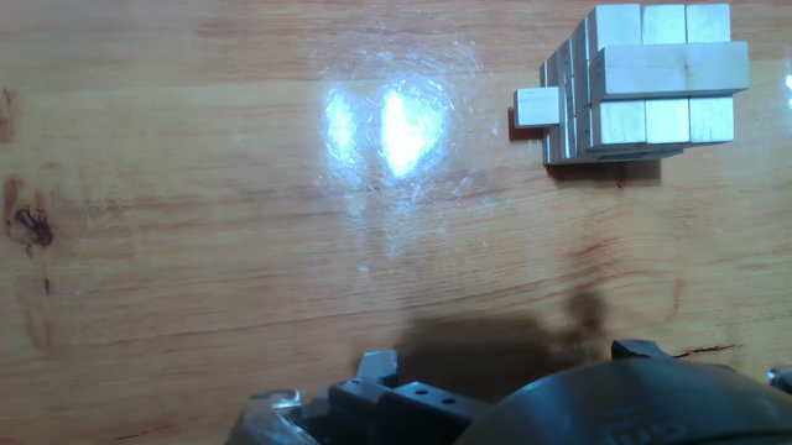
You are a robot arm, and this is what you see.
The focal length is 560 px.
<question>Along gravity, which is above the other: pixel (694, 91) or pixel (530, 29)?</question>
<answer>Pixel (694, 91) is higher.</answer>
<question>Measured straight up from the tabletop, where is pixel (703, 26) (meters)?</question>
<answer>Its height is 0.119 m.</answer>
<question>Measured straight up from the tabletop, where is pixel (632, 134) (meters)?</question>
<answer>Its height is 0.119 m.</answer>
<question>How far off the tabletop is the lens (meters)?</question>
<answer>The camera is at 0.426 m.</answer>
